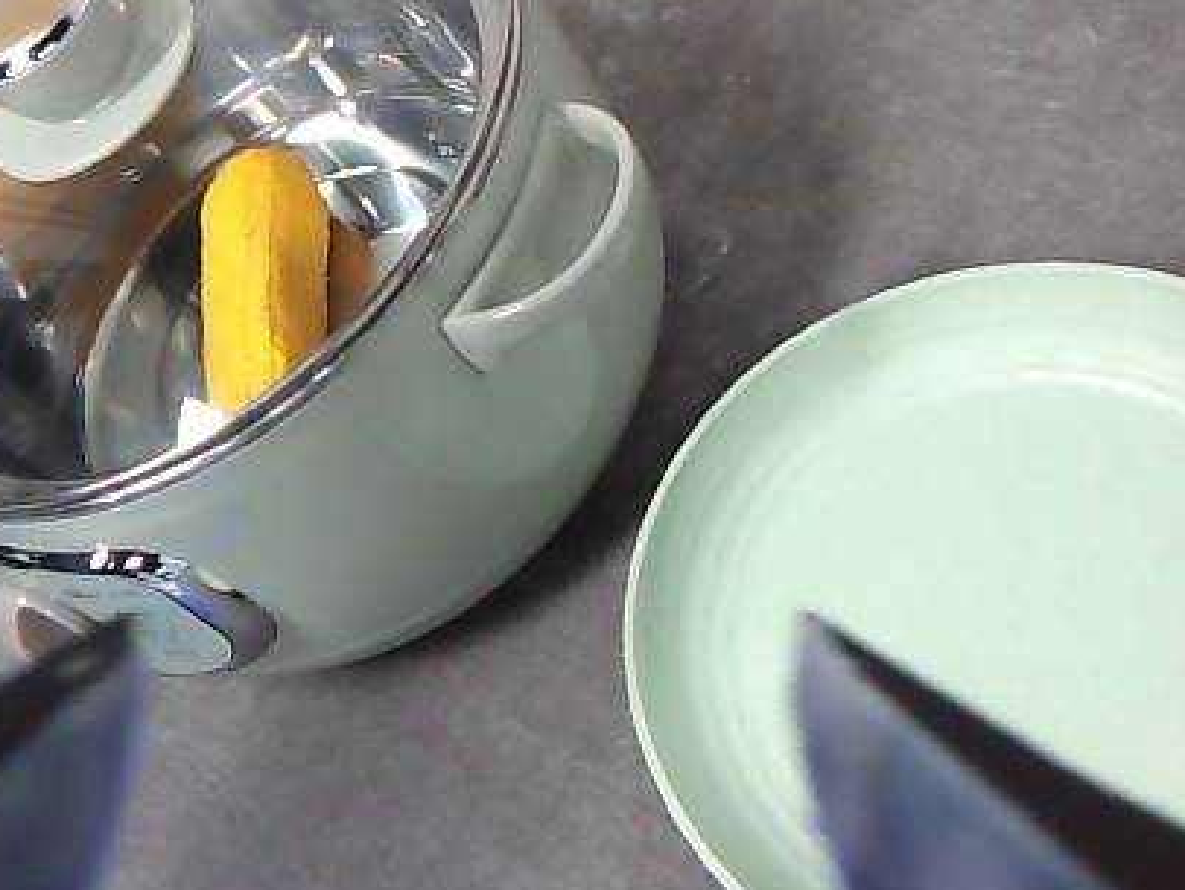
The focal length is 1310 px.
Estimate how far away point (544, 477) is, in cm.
38.0
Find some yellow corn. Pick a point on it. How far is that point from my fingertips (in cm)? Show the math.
Where the fingertips would meet: pixel (468, 646), depth ~ 13.4 cm
Yellow corn: pixel (261, 214), depth ~ 43.6 cm
Ahead = object depth - fingertip depth = 43.6 - 13.4 = 30.2 cm
Right of the fingertips ~ -6.9 cm
Down from the fingertips ~ -8.5 cm
Distance = sqrt(ahead**2 + right**2 + down**2) = sqrt(30.2**2 + (-6.9)**2 + (-8.5)**2) = 32.1 cm
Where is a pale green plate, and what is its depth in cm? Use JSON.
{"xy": [1078, 485], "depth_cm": 35.5}
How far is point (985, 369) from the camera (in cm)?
38.0
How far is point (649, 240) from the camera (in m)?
0.401
